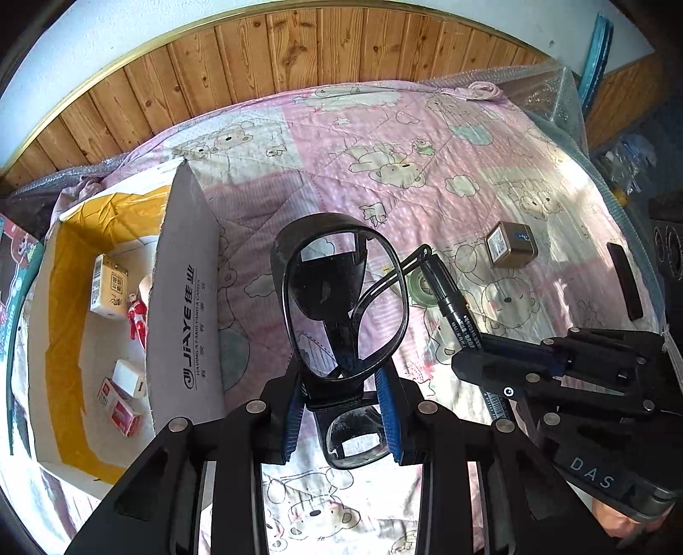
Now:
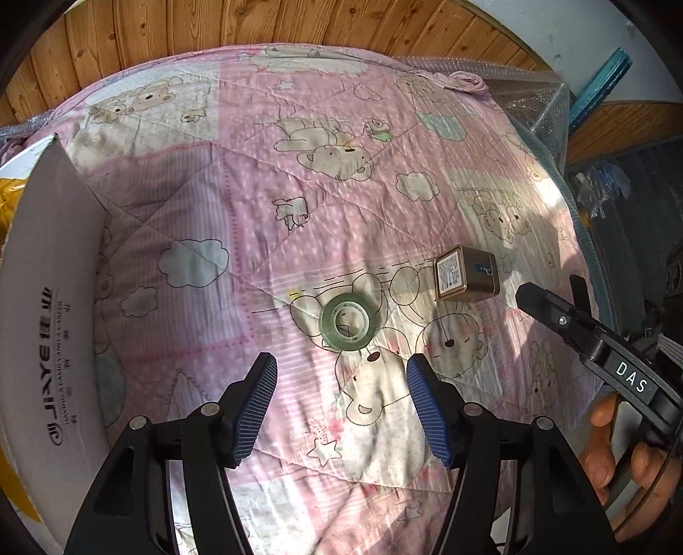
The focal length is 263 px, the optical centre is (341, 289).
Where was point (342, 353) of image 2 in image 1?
[427, 309]
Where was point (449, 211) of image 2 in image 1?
[490, 201]
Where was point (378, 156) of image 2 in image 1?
[428, 167]
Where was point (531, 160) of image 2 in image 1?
[553, 148]
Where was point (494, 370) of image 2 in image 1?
[548, 323]
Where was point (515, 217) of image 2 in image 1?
[547, 199]
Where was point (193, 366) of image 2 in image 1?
[313, 328]
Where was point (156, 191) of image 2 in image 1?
[262, 207]
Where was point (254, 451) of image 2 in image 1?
hidden
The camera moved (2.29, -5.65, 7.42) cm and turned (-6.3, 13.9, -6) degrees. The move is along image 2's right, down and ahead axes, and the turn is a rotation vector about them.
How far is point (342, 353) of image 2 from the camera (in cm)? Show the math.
In image 1: (427, 309)
Lens distortion: small
Corrected for the turn = (427, 309) rotated by (6.3, -13.9, 6) degrees = (359, 285)
Parallax in y = 285 - 353 = -68 px
Pixels from centre = 285 - 289 = -4 px
Depth = (focal length · move down - pixels from centre · move ahead) / parallax = (263 · (-5.65) - (-4) · 7.42) / (-68) = (-1485.95 - (-29.68)) / (-68) = -1456.27 / (-68) = 21.4 cm
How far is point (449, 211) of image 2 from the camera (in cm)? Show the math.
In image 1: (490, 201)
Lens distortion: too large to triangulate
Depth by eye ≈ 29.8 cm
